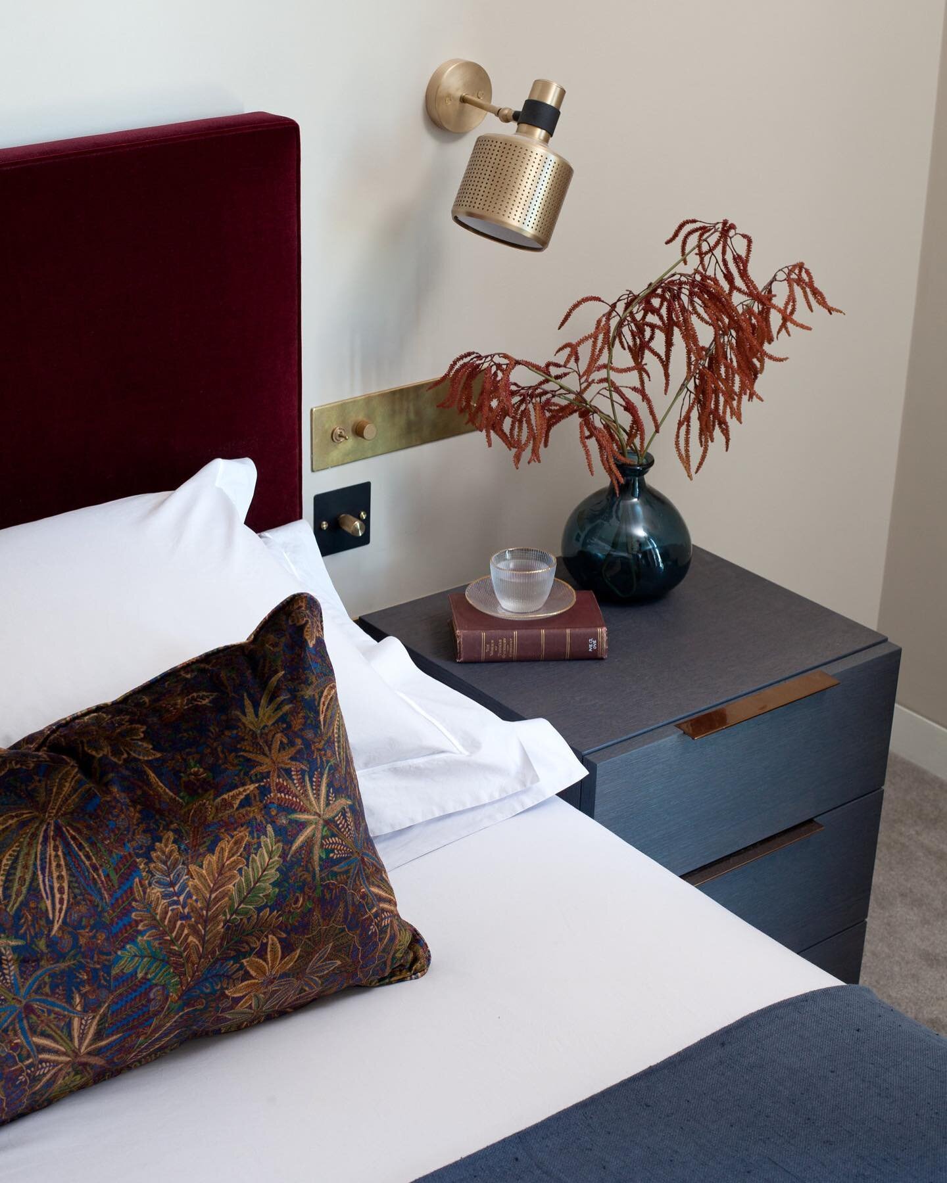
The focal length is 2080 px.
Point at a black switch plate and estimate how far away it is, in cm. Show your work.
Position in the image: (335, 511)
Edge pixels: (322, 553), (365, 480)
Apparent span = √((365 - 322)² + (553 - 480)²) = 85 px
True span ≈ 10.8 cm
Depth = focal length × true span / apparent span = 2080 × 10.8 / 85 = 264.3 cm
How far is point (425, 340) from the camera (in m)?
2.665
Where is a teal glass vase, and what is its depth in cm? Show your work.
Position in the image: (627, 539)
Edge pixels: (619, 603), (649, 452)
Apparent span = √((649 - 619)² + (603 - 452)²) = 154 px
True span ≈ 19.4 cm
Depth = focal length × true span / apparent span = 2080 × 19.4 / 154 = 262.0 cm
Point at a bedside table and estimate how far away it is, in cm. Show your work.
Position in the image: (715, 742)
Edge pixels: (431, 595), (876, 836)
Apparent span = √((876 - 431)² + (836 - 595)²) = 506 px
True span ≈ 62.7 cm
Depth = focal length × true span / apparent span = 2080 × 62.7 / 506 = 257.7 cm
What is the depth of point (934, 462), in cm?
325.2
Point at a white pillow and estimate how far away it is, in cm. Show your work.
Position in the image: (473, 730)
Edge pixels: (269, 532), (501, 820)
Apparent span = √((501 - 269)² + (820 - 532)²) = 370 px
True span ≈ 40.6 cm
Depth = focal length × true span / apparent span = 2080 × 40.6 / 370 = 228.2 cm
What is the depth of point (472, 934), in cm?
212.2
